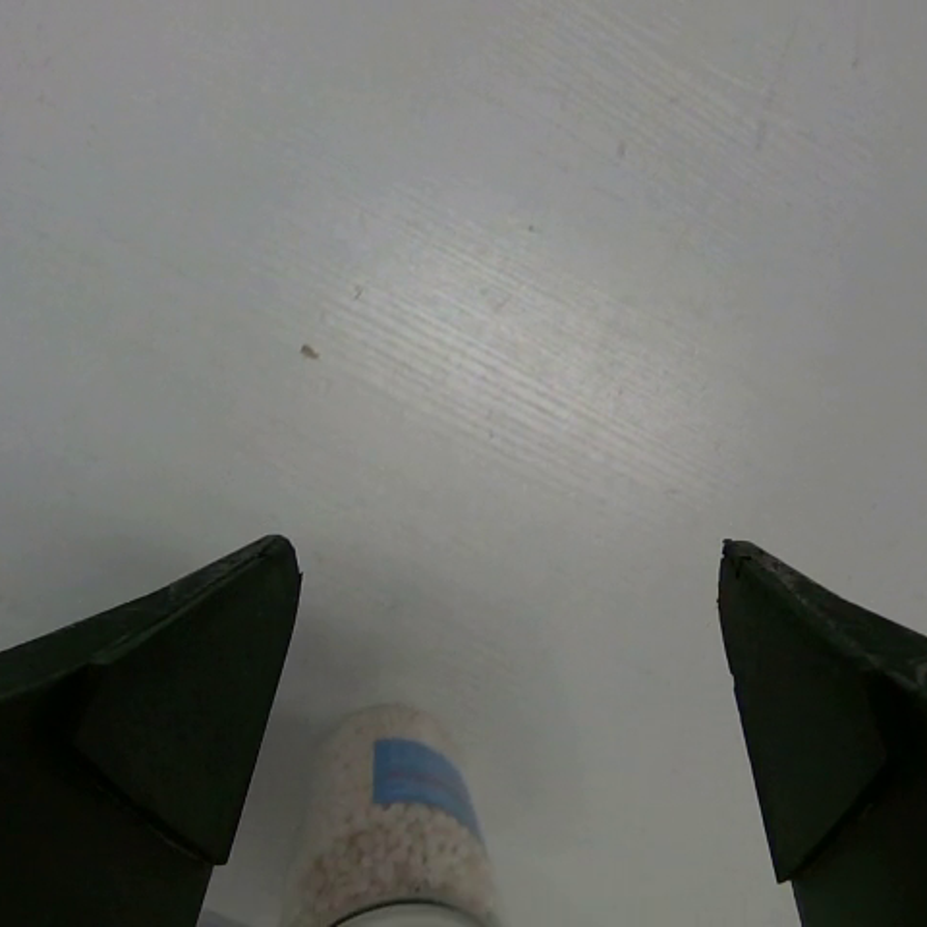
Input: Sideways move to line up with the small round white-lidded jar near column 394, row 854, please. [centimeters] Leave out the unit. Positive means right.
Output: -3.0
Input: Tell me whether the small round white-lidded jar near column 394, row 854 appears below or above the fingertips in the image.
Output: below
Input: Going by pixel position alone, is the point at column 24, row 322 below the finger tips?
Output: no
